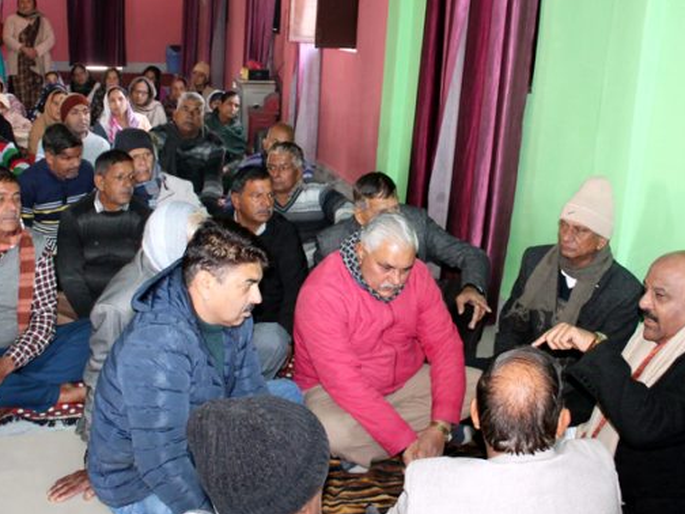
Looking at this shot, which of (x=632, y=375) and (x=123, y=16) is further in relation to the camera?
(x=123, y=16)

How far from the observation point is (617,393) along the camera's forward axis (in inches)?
86.4

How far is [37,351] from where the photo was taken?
3.42 meters

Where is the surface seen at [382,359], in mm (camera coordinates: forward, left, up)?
(2985, -152, -388)

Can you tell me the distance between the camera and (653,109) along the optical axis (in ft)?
9.65

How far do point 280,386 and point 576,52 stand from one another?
1.91 m

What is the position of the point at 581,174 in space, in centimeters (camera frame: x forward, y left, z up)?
(344, -104, 36)

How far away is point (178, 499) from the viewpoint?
2.19m

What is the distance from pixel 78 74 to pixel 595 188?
24.8ft

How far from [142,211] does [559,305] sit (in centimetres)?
217

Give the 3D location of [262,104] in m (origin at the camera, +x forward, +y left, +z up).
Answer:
(9.38, 0.94, 1.81)

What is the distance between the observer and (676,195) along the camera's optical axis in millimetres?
2903

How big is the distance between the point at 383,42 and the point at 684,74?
3.19m

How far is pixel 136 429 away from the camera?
83.7 inches

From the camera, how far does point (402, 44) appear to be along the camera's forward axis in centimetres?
522

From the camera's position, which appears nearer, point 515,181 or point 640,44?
point 640,44

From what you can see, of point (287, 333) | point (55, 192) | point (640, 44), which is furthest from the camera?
point (55, 192)

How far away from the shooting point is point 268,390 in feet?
9.00

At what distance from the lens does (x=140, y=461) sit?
2145 mm

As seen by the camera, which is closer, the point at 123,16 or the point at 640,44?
the point at 640,44

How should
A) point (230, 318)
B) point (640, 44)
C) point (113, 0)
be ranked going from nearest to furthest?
point (230, 318), point (640, 44), point (113, 0)

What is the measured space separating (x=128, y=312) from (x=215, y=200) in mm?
2354

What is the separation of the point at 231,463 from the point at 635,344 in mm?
1733
